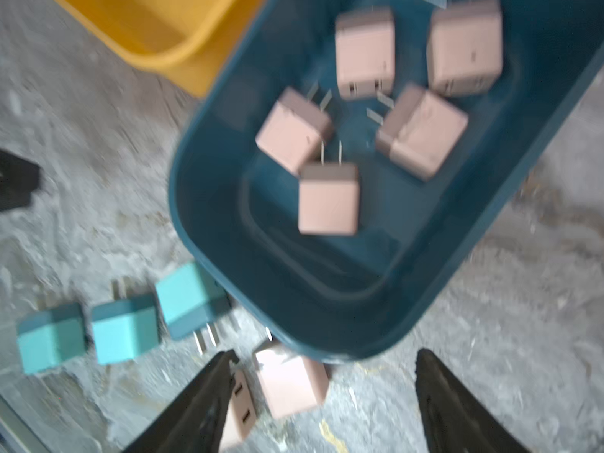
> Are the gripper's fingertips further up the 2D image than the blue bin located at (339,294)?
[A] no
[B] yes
[A] no
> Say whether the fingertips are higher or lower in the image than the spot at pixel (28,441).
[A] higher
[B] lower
[A] higher
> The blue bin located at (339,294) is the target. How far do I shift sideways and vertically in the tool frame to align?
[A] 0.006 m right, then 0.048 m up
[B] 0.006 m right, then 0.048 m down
[B] 0.006 m right, then 0.048 m down
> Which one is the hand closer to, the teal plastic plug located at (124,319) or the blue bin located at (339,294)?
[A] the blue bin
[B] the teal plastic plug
[A] the blue bin
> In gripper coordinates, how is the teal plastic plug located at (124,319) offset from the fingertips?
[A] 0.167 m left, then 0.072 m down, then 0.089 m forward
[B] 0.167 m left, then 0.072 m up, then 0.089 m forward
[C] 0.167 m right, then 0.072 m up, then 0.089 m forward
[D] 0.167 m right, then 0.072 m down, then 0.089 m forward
[A] 0.167 m left, then 0.072 m down, then 0.089 m forward
